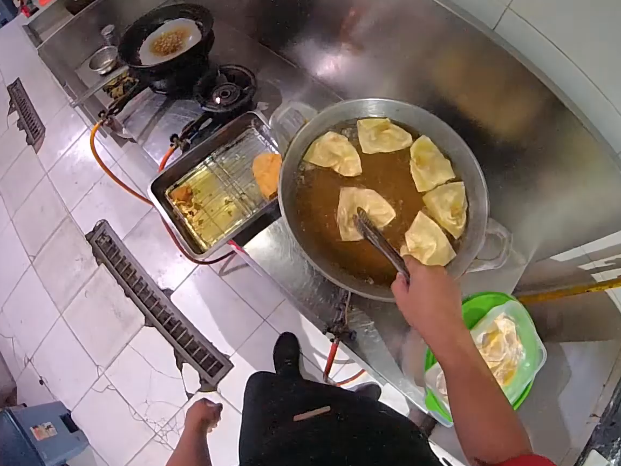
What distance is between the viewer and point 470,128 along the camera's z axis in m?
0.912

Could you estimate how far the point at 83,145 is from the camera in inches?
68.79

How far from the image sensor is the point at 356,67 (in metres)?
1.049

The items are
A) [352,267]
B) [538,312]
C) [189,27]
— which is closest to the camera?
[352,267]

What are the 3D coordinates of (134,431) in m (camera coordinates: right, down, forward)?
(-0.903, 0.996, 1.289)

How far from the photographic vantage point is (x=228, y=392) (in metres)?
1.354

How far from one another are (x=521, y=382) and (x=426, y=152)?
0.568m

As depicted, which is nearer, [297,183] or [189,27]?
[297,183]

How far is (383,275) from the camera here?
2.172 feet

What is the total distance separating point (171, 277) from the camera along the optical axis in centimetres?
151.2

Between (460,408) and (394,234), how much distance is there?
389 millimetres

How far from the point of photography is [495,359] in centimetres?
56.1

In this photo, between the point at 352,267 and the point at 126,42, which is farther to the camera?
the point at 126,42

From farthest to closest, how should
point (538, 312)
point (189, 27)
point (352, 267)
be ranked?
point (538, 312), point (189, 27), point (352, 267)

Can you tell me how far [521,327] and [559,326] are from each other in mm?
1050

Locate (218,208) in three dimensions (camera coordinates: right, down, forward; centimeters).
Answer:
(-25.4, -6.8, 89.8)

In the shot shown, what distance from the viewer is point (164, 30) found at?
0.917 m

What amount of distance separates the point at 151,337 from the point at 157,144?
3.232 ft

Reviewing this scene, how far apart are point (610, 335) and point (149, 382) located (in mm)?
2171

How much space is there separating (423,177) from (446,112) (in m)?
0.381

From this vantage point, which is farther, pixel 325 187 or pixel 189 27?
pixel 189 27

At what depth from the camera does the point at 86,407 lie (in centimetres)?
128.5

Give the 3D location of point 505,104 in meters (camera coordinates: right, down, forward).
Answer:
(0.543, -0.365, 0.767)
